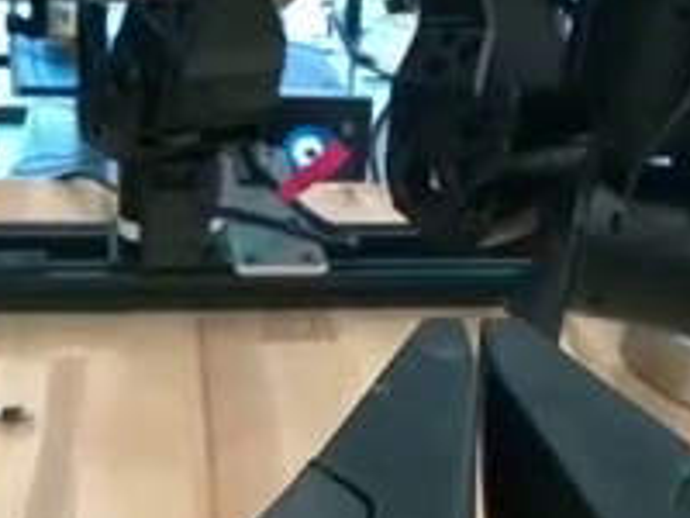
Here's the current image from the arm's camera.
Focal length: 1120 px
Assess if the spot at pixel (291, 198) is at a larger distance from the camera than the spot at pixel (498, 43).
Yes.

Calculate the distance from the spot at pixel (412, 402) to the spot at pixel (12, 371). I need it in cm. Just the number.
48.4

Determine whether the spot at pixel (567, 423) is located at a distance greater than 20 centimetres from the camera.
No.

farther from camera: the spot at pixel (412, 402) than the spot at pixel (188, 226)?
No.

